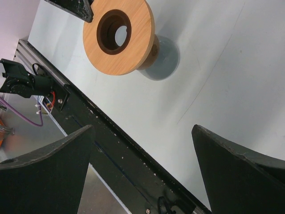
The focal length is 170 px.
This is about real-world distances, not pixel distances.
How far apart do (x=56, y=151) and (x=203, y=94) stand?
0.288 m

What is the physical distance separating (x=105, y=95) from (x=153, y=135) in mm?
168

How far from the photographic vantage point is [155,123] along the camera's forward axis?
1.241 feet

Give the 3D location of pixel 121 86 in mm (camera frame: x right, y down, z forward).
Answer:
(-58, -52, 429)

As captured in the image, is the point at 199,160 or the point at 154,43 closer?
the point at 199,160

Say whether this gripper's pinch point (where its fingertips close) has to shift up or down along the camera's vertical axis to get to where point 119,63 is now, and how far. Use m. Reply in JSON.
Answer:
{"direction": "up", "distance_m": 0.080}

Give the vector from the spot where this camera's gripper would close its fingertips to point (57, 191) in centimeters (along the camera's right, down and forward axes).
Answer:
(-4.3, 2.5, -6.2)

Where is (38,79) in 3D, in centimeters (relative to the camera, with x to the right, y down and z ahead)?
(-31.9, -8.6, 52.1)

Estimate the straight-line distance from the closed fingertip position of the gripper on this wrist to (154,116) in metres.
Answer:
0.231

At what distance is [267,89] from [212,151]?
23.5 centimetres

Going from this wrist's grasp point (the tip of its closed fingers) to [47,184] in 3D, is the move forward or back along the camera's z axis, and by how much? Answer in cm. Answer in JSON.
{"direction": "back", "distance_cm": 7.2}

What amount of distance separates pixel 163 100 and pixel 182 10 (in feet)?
0.606

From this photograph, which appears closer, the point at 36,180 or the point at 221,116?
the point at 36,180

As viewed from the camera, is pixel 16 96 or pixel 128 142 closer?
pixel 128 142

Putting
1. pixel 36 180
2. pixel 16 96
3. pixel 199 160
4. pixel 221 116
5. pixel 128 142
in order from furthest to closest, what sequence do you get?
pixel 16 96 → pixel 128 142 → pixel 221 116 → pixel 199 160 → pixel 36 180

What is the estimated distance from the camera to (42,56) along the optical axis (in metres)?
0.640

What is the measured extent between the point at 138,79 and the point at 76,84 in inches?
8.63

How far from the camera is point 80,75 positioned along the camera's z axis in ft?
1.662

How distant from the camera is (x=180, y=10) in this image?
34.9 centimetres

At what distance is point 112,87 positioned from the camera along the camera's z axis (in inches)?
17.39

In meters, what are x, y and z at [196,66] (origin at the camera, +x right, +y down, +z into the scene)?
(0.099, -0.079, 0.333)

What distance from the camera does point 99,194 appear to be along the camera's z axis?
45.8 centimetres

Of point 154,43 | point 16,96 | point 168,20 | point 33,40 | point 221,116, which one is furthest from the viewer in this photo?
point 16,96

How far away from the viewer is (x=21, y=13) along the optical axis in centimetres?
66.5

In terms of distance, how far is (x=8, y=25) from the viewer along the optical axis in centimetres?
66.2

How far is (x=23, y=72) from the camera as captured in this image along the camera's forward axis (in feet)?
1.567

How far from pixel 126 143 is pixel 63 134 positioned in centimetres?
24.2
